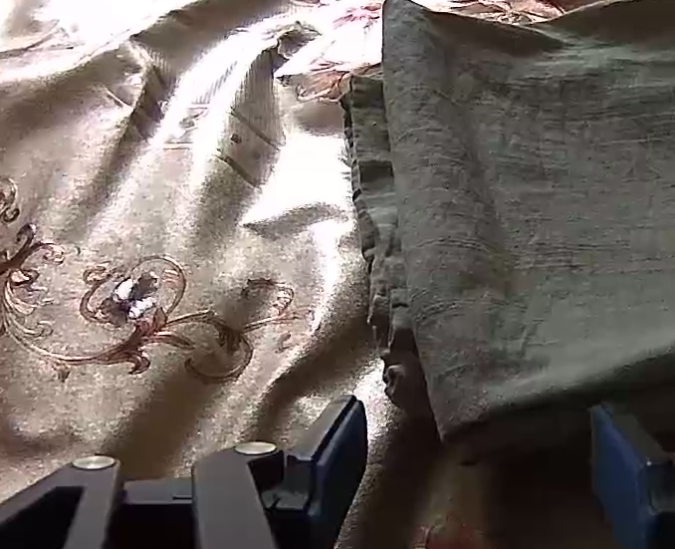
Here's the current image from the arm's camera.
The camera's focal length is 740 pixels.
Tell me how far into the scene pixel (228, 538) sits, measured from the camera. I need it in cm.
8.2 cm
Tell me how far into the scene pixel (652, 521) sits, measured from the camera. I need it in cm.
9.2 cm
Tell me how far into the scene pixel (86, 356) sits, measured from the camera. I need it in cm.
23.1 cm
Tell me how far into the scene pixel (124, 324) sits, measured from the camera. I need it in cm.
23.9 cm
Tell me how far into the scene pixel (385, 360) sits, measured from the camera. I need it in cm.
20.9 cm
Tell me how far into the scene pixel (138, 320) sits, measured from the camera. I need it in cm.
24.1 cm
